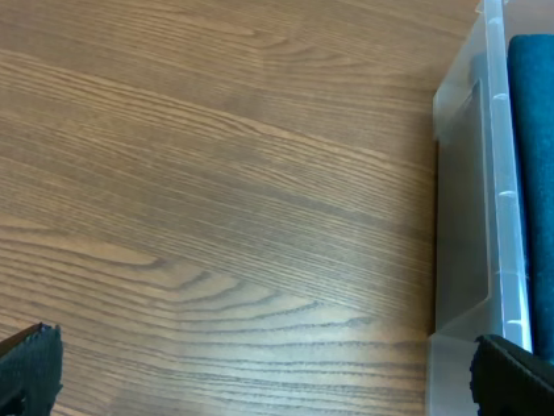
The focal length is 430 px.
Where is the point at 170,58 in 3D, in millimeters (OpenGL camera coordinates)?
(-112, 157, -441)

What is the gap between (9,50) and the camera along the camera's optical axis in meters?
0.41

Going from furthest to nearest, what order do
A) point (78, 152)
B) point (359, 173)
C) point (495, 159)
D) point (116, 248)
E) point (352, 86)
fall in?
point (352, 86)
point (359, 173)
point (78, 152)
point (116, 248)
point (495, 159)

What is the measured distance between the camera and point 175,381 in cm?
31.2

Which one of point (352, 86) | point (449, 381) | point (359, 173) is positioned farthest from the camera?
point (352, 86)

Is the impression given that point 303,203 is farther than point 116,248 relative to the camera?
Yes

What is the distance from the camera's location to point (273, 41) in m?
0.48

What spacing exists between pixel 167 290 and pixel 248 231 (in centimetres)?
8.3

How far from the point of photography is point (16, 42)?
0.42 meters

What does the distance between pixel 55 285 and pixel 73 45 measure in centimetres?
25.3

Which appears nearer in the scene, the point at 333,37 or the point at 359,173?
the point at 359,173

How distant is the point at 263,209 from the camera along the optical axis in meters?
0.38

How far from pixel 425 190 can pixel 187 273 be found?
24.0 cm

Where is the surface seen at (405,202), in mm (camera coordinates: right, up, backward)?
(122, 6, -410)

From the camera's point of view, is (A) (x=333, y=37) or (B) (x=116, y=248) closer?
(B) (x=116, y=248)

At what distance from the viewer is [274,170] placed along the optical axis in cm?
40.2

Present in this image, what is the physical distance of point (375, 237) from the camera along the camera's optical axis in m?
0.39

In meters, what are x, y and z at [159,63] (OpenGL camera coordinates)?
(-0.122, 0.150, -0.436)

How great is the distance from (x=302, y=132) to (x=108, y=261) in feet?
0.71

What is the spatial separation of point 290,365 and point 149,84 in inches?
11.63

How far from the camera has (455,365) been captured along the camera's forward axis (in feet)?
1.03

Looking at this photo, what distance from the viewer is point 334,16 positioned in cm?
50.9

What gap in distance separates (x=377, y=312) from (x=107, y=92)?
1.062ft
